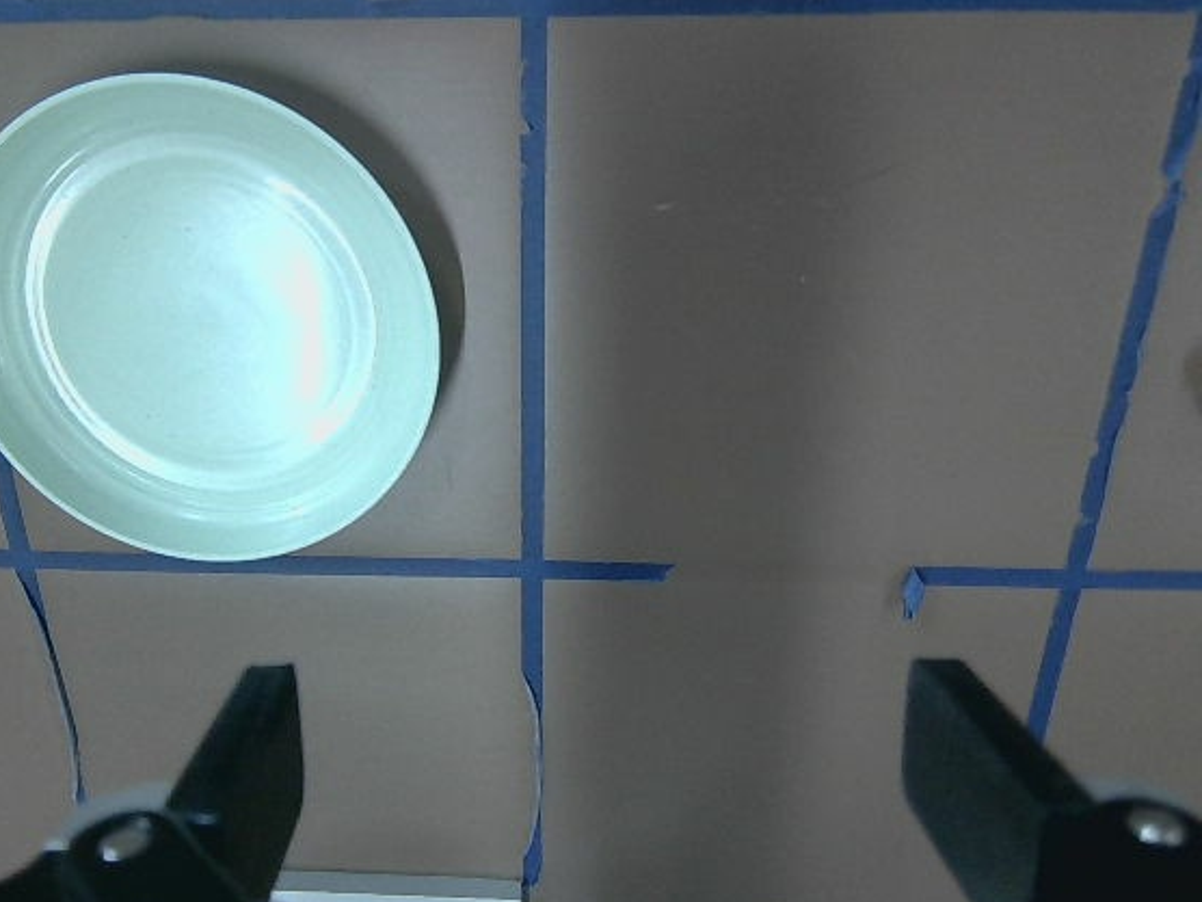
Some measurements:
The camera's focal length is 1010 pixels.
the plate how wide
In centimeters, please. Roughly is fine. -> 20
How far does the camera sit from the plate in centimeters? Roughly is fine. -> 41
